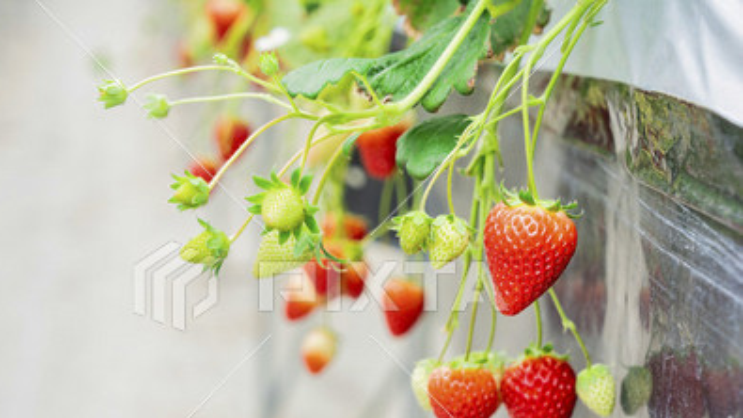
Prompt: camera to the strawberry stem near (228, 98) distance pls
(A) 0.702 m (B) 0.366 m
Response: (A)

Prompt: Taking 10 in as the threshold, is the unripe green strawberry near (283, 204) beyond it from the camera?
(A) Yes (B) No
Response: (A)

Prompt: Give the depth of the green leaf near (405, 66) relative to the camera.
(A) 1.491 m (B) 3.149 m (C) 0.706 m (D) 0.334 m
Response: (C)

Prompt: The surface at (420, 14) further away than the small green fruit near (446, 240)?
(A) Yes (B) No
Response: (A)

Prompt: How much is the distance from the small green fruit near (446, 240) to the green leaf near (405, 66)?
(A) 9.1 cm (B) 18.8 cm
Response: (A)

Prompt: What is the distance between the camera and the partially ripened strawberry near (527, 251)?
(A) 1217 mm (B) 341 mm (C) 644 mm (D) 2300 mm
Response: (C)

